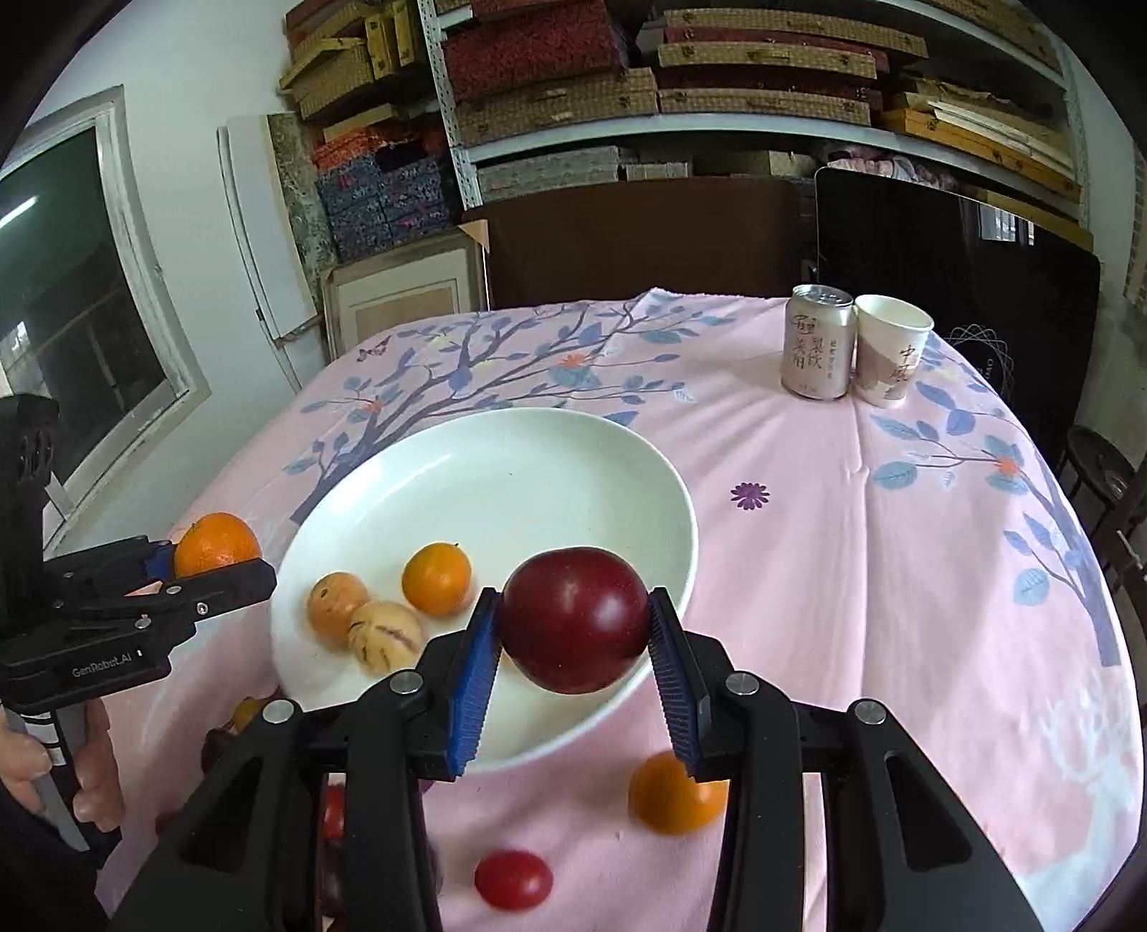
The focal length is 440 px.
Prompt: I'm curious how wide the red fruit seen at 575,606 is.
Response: 1.5 inches

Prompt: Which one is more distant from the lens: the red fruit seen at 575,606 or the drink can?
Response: the drink can

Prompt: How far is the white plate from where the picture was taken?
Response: 12.0 inches

